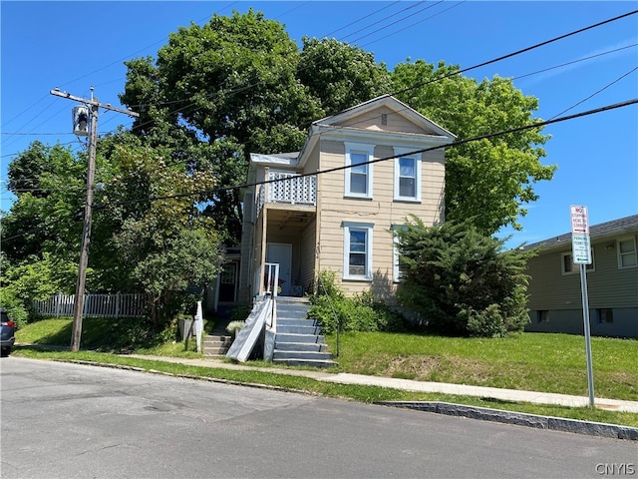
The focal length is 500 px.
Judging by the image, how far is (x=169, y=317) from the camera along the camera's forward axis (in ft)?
60.4

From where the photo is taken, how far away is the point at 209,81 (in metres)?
30.4

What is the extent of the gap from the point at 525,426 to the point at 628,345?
7936 mm

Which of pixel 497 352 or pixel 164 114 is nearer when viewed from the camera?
pixel 497 352

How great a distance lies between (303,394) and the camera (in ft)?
32.0

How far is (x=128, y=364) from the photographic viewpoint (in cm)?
1362

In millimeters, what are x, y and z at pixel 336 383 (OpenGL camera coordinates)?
(362, -2991, -10375)

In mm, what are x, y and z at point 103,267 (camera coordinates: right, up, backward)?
(-8766, -1154, -20297)

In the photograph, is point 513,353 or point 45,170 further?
point 45,170

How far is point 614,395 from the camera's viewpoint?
30.5ft

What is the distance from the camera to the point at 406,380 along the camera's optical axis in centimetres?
1111

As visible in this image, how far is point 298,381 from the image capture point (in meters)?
10.5

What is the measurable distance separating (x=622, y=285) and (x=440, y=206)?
24.9 ft

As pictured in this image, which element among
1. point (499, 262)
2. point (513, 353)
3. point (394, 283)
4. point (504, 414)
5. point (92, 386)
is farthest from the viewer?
point (394, 283)

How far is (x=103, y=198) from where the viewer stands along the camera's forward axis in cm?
1888

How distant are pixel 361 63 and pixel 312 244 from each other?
17131 millimetres

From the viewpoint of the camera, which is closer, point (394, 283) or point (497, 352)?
point (497, 352)

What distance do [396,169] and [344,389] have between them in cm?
1115

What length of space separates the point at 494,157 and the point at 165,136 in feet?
59.7

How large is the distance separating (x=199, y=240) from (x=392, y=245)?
7.03 m

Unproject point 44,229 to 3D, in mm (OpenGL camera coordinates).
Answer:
(-15603, 595, -28391)

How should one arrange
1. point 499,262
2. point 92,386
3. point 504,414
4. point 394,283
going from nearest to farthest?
point 504,414
point 92,386
point 499,262
point 394,283

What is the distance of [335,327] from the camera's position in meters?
15.3
